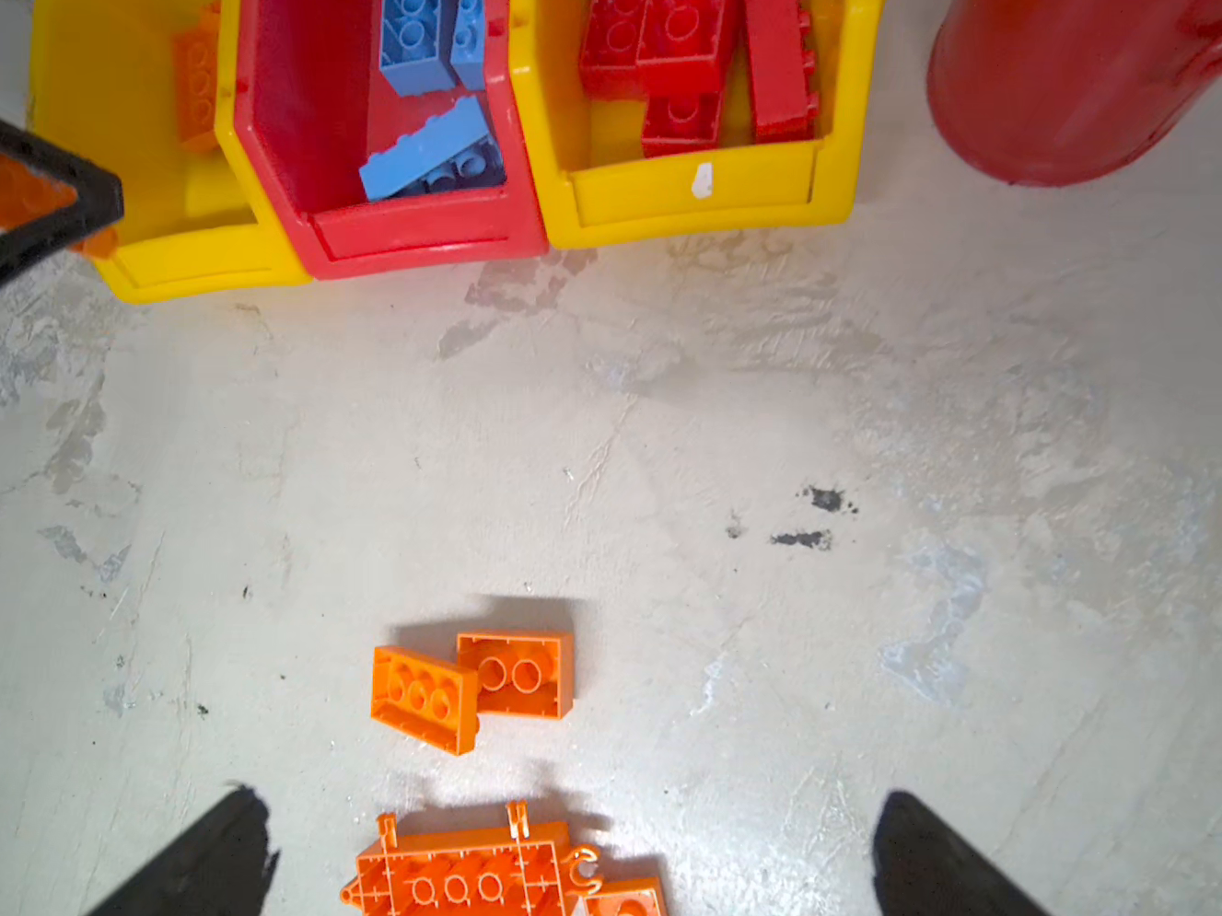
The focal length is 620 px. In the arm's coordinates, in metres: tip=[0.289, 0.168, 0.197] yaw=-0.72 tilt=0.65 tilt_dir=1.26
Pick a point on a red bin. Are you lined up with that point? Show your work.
Red bin: at (1088, 38)
Where the gripper would land if lowered straight down: (688, 666)
Gap right in the picture: about 0.128 m
Gap up in the picture: about 0.183 m
Picture right, in the arm's axes = (cos(yaw), sin(yaw)) = (cos(-0.72), sin(-0.72)) = (0.752, -0.659)
Picture up, in the arm's axes = (-sin(yaw), cos(yaw)) = (0.659, 0.752)
Move = gap right * picture right + gap up * picture up = 0.128 * (0.752, -0.659) + 0.183 * (0.659, 0.752) = (0.217, 0.053) m
New position = tip + move = (0.289, 0.168) + (0.217, 0.053) = (0.506, 0.221) m
Distance to move = sqrt(0.217^2 + 0.053^2) = 0.223 m
Lined up (within 0.02 m)? 0.223 >= 0.02, so no
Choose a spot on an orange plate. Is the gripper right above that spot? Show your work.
Orange plate: at (522, 663)
Where the gripper would land if lowered straight down: (688, 666)
Gap right in the picture: about -0.068 m
Gap up in the picture: about 0.002 m
Picture right, in the arm's axes = (cos(yaw), sin(yaw)) = (cos(-0.72), sin(-0.72)) = (0.752, -0.659)
Picture up, in the arm's axes = (-sin(yaw), cos(yaw)) = (0.659, 0.752)
Move = gap right * picture right + gap up * picture up = -0.068 * (0.752, -0.659) + 0.002 * (0.659, 0.752) = (-0.050, 0.046) m
New position = tip + move = (0.289, 0.168) + (-0.050, 0.046) = (0.239, 0.214) m
Distance to move = sqrt((-0.050)^2 + 0.046^2) = 0.068 m
Lined up (within 0.02 m)? 0.068 >= 0.02, so no
